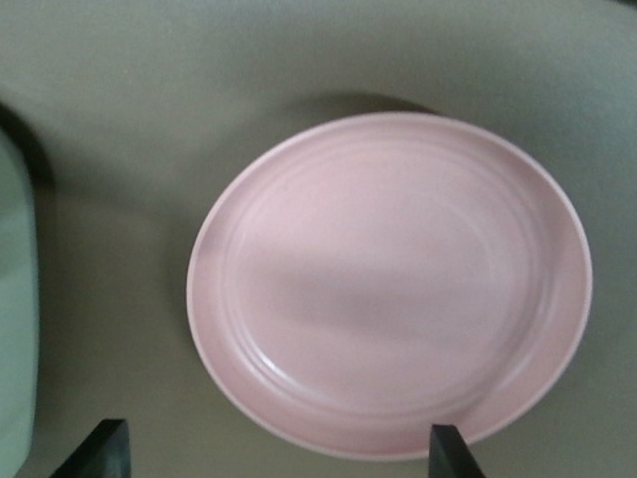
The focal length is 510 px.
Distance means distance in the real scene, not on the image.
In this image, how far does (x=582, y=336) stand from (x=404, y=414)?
11.0 centimetres

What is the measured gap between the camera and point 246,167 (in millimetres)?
251

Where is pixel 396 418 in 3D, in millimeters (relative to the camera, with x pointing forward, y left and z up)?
(301, -47, -107)

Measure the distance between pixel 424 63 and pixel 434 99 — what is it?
0.016 metres

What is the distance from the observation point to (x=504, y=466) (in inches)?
12.81

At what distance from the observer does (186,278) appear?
0.912 ft

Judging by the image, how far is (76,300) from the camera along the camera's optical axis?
0.933 ft

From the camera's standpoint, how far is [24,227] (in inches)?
9.32

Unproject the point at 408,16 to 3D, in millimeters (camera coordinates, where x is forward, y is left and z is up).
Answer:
(222, -39, 95)

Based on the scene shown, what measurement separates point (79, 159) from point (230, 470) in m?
0.220

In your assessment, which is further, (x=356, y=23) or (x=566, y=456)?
(x=566, y=456)

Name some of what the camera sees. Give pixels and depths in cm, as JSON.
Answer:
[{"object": "pink plate", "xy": [388, 282], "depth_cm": 27.2}]

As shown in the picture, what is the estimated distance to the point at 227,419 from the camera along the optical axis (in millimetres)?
317

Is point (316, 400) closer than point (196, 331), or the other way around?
point (196, 331)

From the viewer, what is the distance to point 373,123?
0.227 meters

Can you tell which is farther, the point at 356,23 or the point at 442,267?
the point at 442,267

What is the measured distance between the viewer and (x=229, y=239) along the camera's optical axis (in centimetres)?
25.2

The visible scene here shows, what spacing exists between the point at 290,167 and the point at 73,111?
0.351 feet
